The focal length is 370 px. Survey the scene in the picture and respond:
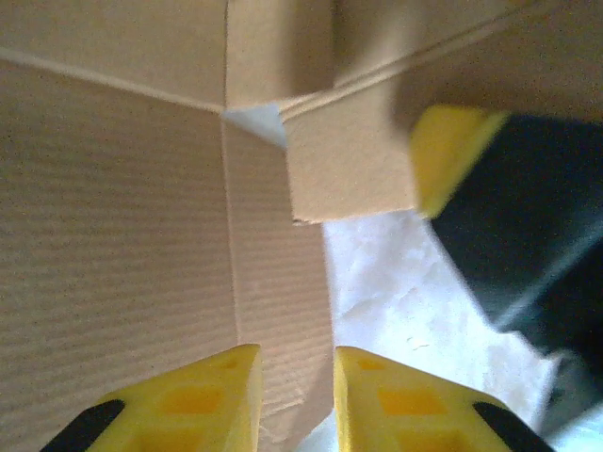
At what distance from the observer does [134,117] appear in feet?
0.446

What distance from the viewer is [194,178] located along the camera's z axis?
147 mm

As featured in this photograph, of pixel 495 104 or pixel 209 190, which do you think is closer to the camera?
pixel 495 104

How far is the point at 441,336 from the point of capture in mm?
221

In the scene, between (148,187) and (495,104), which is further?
(148,187)

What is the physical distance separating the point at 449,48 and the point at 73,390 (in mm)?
160

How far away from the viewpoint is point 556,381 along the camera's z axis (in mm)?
92

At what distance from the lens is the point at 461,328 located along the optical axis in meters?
0.232

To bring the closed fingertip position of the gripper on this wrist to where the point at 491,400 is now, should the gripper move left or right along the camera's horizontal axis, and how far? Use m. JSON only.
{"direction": "right", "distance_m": 0.034}

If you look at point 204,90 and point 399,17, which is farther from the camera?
point 204,90

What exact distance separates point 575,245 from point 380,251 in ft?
0.392

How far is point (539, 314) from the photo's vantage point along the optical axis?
3.74 inches

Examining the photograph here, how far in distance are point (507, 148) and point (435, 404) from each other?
6.1cm

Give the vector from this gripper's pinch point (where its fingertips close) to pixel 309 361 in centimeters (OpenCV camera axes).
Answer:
(0.6, 2.5, 7.3)

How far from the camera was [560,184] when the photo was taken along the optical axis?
8.2 centimetres

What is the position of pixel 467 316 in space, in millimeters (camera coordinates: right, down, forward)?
(111, 57, 237)

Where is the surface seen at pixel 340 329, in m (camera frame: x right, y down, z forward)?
(0.022, 0.048, 0.179)

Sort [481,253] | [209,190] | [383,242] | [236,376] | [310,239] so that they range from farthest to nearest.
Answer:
[383,242], [310,239], [209,190], [481,253], [236,376]

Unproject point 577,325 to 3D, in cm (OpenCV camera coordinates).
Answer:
(6.9, 2.3, 8.9)

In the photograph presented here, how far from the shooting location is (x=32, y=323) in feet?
0.370

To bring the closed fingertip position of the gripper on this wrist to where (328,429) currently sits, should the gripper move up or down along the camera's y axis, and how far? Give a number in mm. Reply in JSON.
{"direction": "down", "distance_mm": 58}

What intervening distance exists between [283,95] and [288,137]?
0.81 inches

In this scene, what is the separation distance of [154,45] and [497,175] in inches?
5.08

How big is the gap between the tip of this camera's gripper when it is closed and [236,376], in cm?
2.4

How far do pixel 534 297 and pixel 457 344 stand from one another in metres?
0.154

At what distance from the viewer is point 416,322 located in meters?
0.210

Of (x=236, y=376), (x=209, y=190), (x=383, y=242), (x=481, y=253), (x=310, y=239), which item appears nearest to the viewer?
(x=236, y=376)
